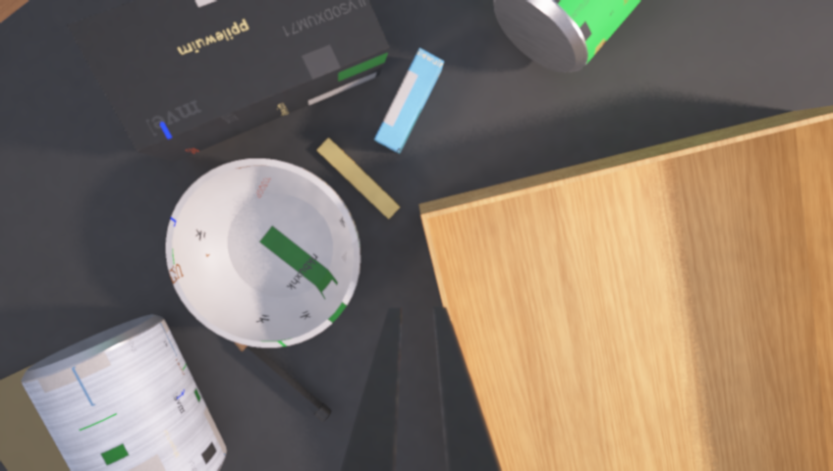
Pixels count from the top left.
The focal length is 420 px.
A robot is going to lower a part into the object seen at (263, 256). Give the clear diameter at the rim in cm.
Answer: 10.8cm
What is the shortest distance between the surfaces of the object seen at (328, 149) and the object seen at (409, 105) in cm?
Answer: 2.1cm
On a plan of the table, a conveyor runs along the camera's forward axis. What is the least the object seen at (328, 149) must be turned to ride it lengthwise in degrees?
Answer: 42°
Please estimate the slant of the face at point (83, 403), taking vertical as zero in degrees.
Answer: 74°
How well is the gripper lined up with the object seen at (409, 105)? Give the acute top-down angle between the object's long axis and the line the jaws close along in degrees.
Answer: 61°
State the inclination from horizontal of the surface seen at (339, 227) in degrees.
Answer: 47°
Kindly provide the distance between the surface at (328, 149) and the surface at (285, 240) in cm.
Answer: 6.8cm
